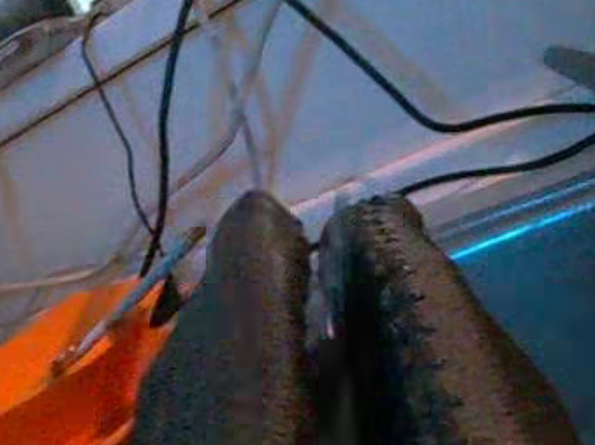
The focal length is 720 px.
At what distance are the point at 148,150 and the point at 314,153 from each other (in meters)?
0.14

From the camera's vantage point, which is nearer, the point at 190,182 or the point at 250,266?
the point at 250,266

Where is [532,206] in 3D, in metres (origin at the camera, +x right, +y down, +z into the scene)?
(0.139, -0.010, 0.425)

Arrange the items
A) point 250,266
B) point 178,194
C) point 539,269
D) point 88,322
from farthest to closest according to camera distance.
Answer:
point 178,194 → point 88,322 → point 539,269 → point 250,266

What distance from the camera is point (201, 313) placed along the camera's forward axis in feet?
0.23

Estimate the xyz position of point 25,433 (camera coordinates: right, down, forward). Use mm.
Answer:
(-150, 116, 385)

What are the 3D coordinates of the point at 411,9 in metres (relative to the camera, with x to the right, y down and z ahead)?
(0.075, -0.143, 0.468)

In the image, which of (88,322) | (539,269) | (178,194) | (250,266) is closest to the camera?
(250,266)

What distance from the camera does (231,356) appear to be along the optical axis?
0.06m

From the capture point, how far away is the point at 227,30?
1.685 feet

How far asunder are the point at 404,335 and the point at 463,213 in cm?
41.1

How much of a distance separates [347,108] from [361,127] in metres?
0.02

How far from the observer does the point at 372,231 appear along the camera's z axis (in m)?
0.09

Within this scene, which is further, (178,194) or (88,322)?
(178,194)

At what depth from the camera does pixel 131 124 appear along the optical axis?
1.846 feet

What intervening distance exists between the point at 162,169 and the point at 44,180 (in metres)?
0.18

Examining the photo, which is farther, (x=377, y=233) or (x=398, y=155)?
(x=398, y=155)

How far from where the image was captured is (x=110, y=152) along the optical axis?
22.89 inches

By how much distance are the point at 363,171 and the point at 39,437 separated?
287 millimetres

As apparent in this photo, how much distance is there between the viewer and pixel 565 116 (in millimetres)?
459

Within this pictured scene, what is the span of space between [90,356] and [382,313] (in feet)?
1.13

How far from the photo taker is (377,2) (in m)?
0.47

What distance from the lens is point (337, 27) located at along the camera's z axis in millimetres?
492
